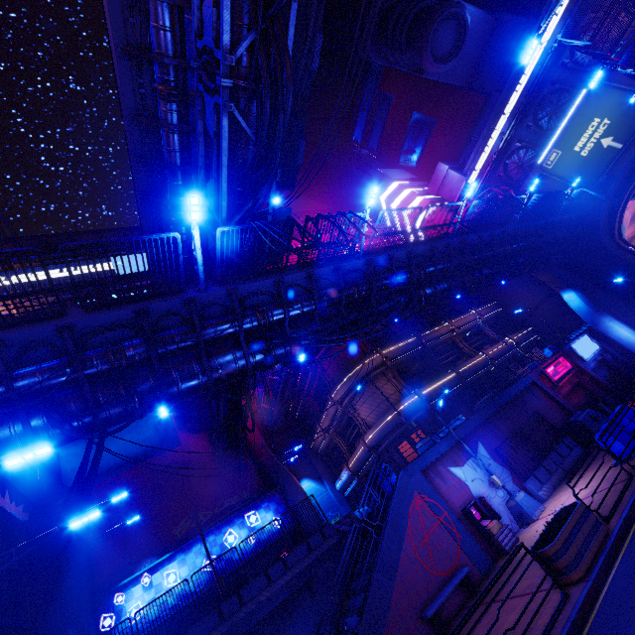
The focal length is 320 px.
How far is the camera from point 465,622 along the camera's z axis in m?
6.66

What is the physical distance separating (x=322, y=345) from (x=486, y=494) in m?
10.9

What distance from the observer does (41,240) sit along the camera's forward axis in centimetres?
3662

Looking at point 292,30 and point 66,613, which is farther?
point 66,613

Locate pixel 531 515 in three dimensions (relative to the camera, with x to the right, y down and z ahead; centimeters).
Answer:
(923, 854, 1370)

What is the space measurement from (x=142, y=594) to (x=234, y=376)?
17.8m

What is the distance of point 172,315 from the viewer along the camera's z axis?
10922 mm

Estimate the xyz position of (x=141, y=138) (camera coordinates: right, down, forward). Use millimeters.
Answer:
(-6955, -7073, 12539)

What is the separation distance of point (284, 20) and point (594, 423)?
82.7ft

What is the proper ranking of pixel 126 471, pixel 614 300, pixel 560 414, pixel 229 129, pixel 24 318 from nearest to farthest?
pixel 24 318, pixel 229 129, pixel 560 414, pixel 126 471, pixel 614 300

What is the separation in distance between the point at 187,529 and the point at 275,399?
39.8ft

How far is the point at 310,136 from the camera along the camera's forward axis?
70438 mm

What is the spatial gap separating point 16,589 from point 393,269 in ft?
69.4

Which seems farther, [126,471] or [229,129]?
[126,471]

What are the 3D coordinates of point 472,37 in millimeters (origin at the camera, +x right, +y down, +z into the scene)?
(19562, -35312, 40000)

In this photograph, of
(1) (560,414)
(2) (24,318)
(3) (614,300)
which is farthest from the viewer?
(3) (614,300)

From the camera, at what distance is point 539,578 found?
9.16 metres

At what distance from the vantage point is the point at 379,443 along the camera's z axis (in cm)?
2494

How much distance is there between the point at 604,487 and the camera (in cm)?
1127

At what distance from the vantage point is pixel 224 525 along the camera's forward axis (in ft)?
74.4

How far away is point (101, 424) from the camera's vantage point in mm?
9789

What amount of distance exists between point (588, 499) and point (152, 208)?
20993mm

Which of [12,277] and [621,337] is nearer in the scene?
[621,337]
